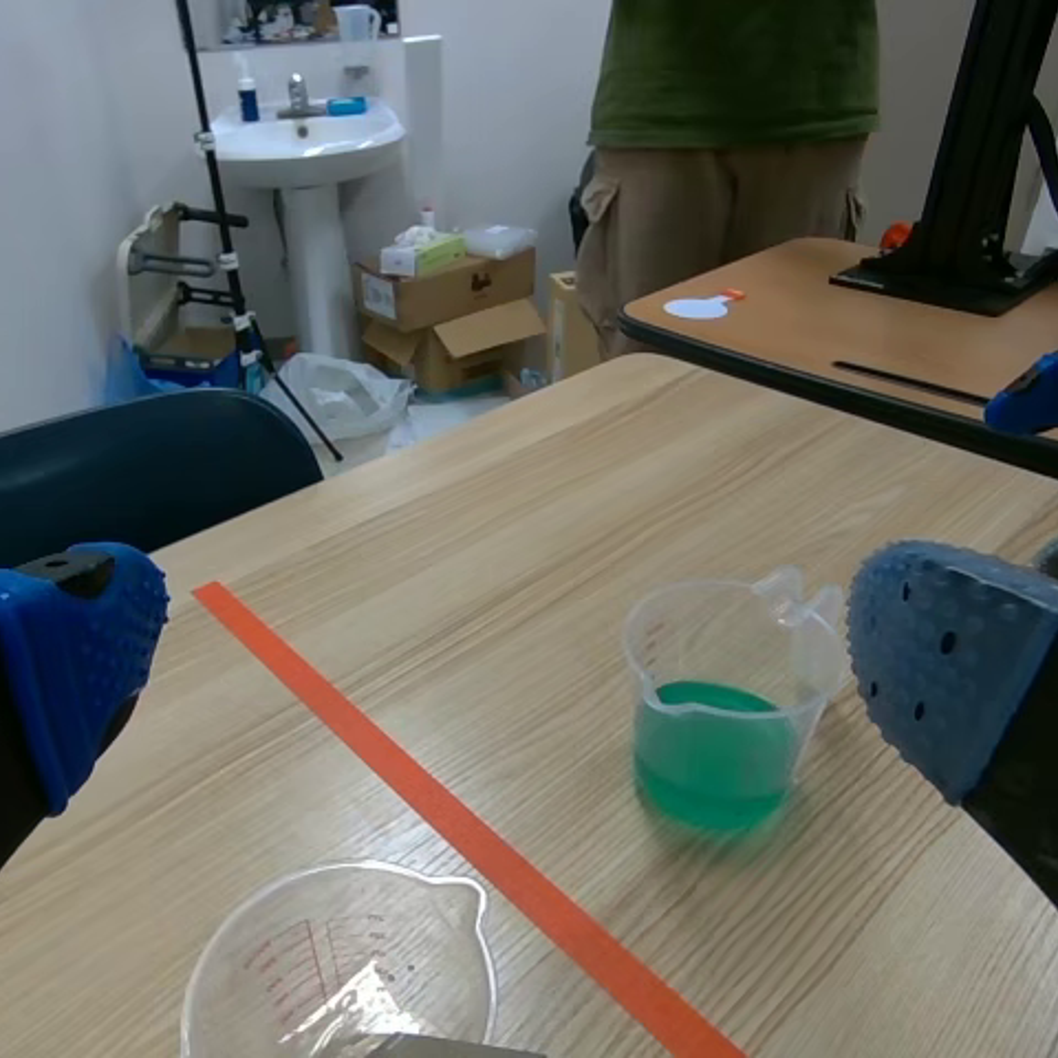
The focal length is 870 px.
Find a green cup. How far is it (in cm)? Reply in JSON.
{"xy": [724, 730], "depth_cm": 35.3}
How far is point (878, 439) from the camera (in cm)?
70.9
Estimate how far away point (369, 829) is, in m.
0.410
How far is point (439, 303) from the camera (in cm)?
259.1
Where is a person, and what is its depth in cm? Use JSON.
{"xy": [741, 133], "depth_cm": 117.5}
